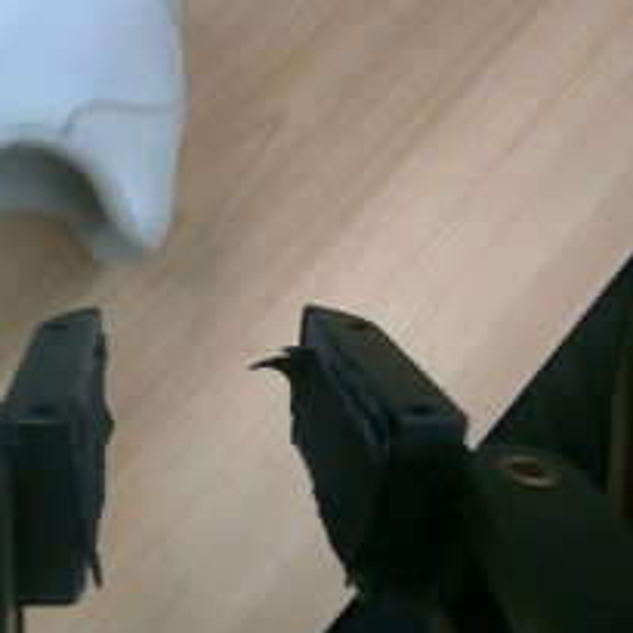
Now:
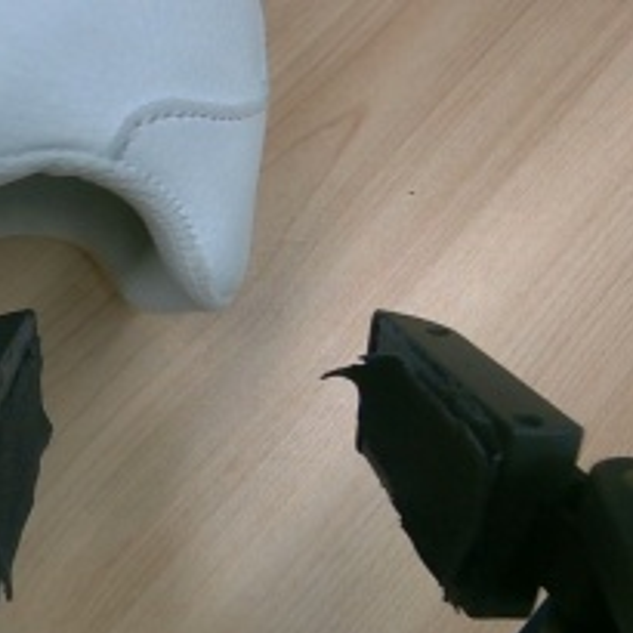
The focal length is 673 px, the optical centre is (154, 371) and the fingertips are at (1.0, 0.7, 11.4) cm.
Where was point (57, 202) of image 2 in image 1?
[34, 179]
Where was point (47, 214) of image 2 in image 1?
[29, 190]
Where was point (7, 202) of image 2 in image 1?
out of view
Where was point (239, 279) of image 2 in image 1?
[163, 227]
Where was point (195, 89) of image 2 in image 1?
[121, 91]
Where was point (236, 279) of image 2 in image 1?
[160, 226]
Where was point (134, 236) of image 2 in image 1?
[90, 201]
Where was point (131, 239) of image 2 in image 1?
[89, 205]
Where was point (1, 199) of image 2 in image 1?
out of view
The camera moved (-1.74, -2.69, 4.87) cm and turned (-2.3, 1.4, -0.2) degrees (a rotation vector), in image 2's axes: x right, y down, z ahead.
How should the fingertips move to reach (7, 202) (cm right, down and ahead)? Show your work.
Match in image 1: out of view, so can't triangulate
Depth ≈ 15.7 cm
Right of the camera = (x - centre x) * depth / focal length = (7 - 154) * 15.7 / 673 = -3.4 cm
Down from the camera = (y - centre y) * depth / focal length = (202 - 371) * 15.7 / 673 = -3.9 cm
Offset = (right, down, depth) - fingertips = (-3.4, -3.9, 15.7) - (1.0, 0.7, 11.4) = (-4.4, -4.6, 4.3) cm
Between the fingers? no
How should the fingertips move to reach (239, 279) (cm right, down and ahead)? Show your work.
Match in image 1: (163, 227)
Lens distortion: small
Corrected for the turn = (163, 227) rotated by (2.3, -1.4, 0.2) degrees = (147, 198)
Shift in x = 147 - 239 = -92 px
Pixels from centre = 147 - 154 = -7 px
Depth = (focal length * move right - pixels from centre * move ahead) / shift = (673 * (-1.74) - (-7) * 4.87) / (-92) = (-1171.02 - (-34.09)) / (-92) = -1136.93 / (-92) = 12.4 cm
Right of the camera = (x - centre x) * depth / focal length = (239 - 154) * 12.4 / 673 = 1.6 cm
Down from the camera = (y - centre y) * depth / focal length = (279 - 371) * 12.4 / 673 = -1.7 cm
Offset = (right, down, depth) - fingertips = (1.6, -1.7, 12.4) - (1.0, 0.7, 11.4) = (0.6, -2.4, 1.0) cm
Between the fingers? no
